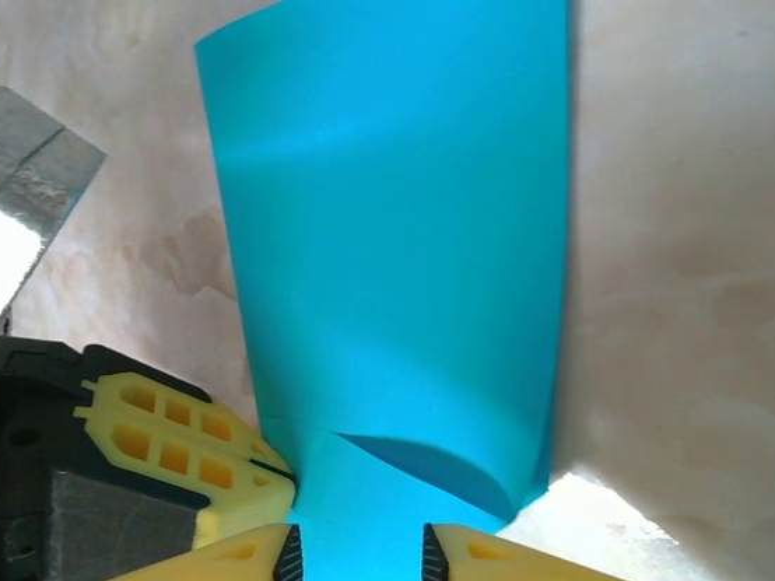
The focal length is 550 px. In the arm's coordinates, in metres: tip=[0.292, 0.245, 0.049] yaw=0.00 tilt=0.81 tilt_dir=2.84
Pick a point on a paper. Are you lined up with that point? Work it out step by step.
Paper: pixel (389, 133)
Spot straight below the gripper: (483, 477)
Error right in the picture ≈ -0.027 m
Error up in the picture ≈ 0.072 m
Picture right, in the arm's axes = (cos(yaw), sin(yaw)) = (cos(0.00), sin(0.00)) = (1.000, 0.000)
Picture up, in the arm's axes = (-sin(yaw), cos(yaw)) = (0.000, 1.000)
Move = error right × picture right + error up × picture up = -0.027 × (1.000, 0.000) + 0.072 × (0.000, 1.000) = (-0.027, 0.072) m
Goal = tip + move = (0.292, 0.245) + (-0.027, 0.072) = (0.265, 0.317) m
Length of the move = √((-0.027)² + 0.072²) = 0.077 m
Lined up (within 0.02 m)? 0.077 ≥ 0.02, so no
